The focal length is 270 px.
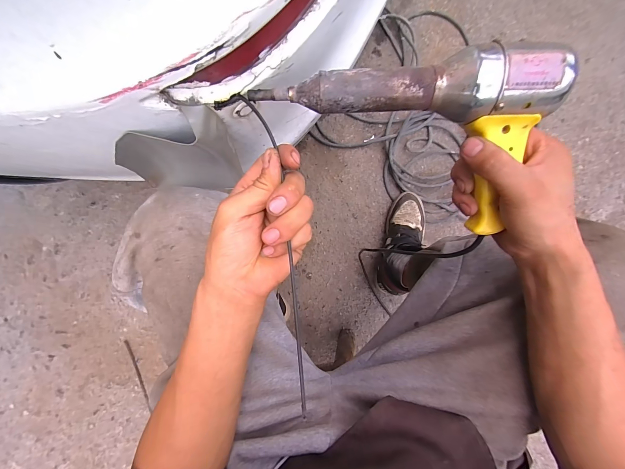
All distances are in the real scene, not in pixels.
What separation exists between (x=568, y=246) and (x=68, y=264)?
1187mm

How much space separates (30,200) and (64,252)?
19.5cm

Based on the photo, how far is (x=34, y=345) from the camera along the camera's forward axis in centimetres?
87.7

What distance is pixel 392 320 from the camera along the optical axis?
436 mm

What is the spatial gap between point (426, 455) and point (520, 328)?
163 millimetres

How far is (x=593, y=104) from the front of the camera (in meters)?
0.660

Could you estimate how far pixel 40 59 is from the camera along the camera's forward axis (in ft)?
0.498

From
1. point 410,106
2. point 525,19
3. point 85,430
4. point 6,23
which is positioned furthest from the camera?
point 85,430

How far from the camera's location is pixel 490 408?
288 mm

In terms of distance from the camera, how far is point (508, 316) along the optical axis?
289 millimetres

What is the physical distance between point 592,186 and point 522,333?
644 millimetres

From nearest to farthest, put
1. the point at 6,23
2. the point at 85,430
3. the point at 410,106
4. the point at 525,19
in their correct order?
the point at 6,23 → the point at 410,106 → the point at 525,19 → the point at 85,430

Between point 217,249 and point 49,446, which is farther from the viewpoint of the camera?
point 49,446

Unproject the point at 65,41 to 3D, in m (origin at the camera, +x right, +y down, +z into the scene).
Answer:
(-0.134, -0.105, 0.147)

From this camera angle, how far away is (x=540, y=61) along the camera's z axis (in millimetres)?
187

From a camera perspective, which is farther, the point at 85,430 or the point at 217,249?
the point at 85,430

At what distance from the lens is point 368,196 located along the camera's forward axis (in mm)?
750

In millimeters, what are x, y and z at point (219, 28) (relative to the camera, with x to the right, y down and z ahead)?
(-57, -126, 165)

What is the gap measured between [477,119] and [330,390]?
1.155 ft

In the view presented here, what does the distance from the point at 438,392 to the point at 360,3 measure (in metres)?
0.435

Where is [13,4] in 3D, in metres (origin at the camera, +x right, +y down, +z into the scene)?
(-0.139, -0.107, 0.126)

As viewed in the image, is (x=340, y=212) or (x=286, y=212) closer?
(x=286, y=212)

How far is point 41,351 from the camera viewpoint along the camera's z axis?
87.5 centimetres
